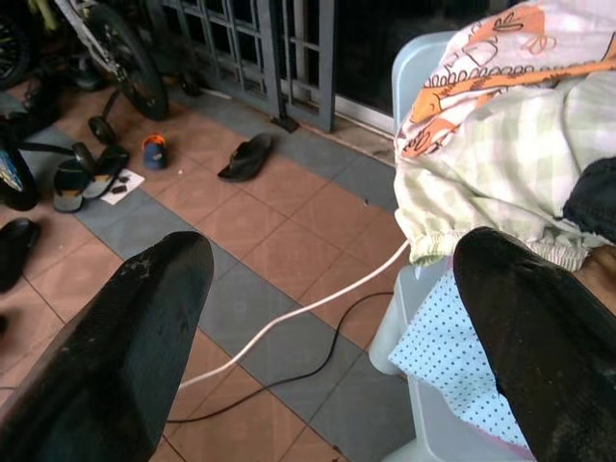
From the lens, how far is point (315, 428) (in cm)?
79.1

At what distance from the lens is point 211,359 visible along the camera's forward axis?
2.858 feet

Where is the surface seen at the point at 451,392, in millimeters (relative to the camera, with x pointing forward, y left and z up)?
(264, -93, -110)

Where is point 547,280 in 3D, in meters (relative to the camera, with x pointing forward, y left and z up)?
(0.070, -0.042, -0.009)

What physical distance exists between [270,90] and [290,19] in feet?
0.752

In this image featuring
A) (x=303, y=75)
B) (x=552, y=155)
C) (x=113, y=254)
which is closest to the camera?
(x=552, y=155)

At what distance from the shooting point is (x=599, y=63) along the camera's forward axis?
0.257 metres

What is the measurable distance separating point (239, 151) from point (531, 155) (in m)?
1.068

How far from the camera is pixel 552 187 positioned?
22.0cm

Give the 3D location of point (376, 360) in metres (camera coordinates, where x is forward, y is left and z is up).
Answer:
(0.836, -0.134, -0.279)

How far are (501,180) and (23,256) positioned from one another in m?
1.212

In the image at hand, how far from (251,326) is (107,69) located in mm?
1030

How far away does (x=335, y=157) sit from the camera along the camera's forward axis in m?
1.256

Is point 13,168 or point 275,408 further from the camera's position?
point 13,168

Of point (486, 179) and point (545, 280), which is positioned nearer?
point (545, 280)

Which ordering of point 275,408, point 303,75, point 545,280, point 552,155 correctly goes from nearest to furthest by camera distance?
point 545,280 < point 552,155 < point 275,408 < point 303,75

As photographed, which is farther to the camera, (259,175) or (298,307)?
(259,175)

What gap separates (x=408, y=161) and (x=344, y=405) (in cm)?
65.2

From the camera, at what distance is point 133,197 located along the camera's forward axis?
117.7 centimetres

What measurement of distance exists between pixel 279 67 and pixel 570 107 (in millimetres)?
1153

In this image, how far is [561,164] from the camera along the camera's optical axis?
219 mm

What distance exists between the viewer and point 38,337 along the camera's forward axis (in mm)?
916

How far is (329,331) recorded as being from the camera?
0.901 metres
